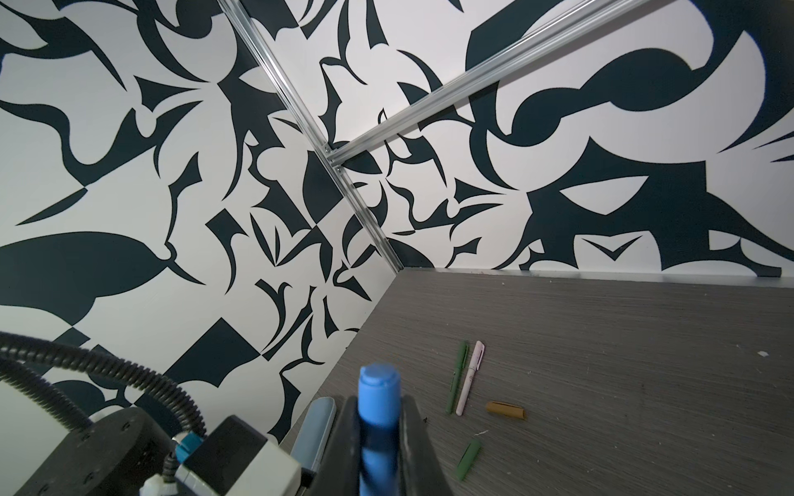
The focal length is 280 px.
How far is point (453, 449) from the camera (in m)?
0.447
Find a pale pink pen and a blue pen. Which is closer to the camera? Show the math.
Pale pink pen: at (478, 352), depth ≈ 53.9 cm
Blue pen: at (379, 377), depth ≈ 8.2 cm
Comparison: 8.2 < 53.9
Closer to the camera: blue pen
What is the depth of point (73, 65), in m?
0.505
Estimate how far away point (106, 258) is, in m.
0.529
